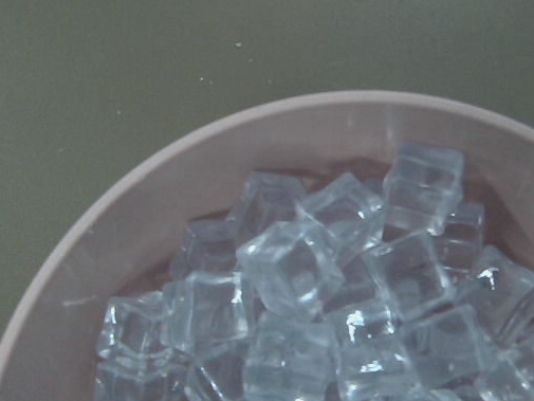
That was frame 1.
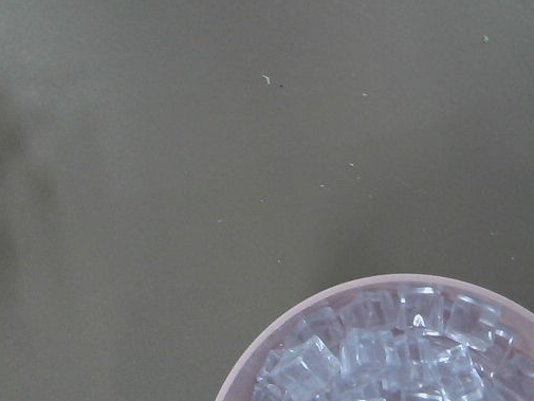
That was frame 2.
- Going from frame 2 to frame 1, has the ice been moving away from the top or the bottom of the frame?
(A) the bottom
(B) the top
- (A)
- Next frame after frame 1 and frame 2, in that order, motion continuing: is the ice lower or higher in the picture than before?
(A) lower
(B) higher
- (A)
